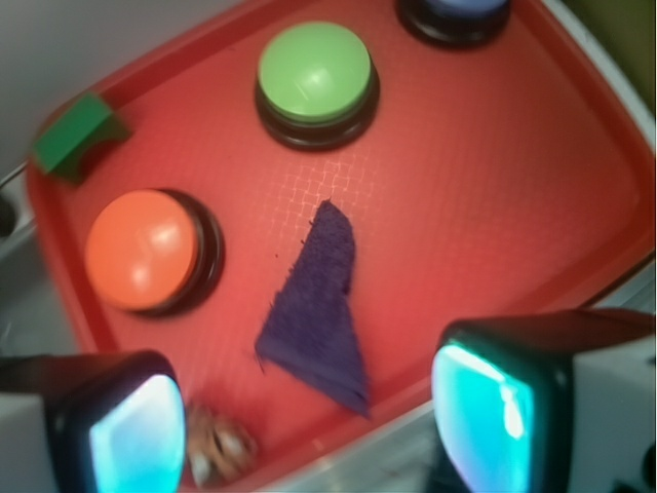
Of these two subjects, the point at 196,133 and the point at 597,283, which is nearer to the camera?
the point at 597,283

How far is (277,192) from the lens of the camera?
231 mm

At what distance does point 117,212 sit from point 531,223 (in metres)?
0.26

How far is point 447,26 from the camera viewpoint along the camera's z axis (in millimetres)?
232

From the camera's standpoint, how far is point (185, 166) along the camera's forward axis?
0.24 meters

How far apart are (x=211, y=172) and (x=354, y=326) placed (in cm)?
14.3

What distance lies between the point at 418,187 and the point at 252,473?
205 mm

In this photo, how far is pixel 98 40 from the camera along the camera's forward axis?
22.3cm

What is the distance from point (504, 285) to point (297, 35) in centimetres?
20.8

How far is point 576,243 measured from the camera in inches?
8.38

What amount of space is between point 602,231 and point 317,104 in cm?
20.7

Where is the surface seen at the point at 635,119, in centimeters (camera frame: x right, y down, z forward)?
(23.5, -9.6, 21.7)

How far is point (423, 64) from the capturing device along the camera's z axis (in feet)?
0.80

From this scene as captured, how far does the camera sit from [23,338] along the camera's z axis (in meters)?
0.23

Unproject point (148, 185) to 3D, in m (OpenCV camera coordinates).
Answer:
(-0.117, -0.047, 0.238)

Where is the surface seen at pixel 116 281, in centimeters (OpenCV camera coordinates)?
(-11.1, 1.7, 18.8)

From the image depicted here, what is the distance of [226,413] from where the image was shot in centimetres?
20.7

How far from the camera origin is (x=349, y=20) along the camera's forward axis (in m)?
0.25

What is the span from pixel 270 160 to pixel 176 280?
0.10m
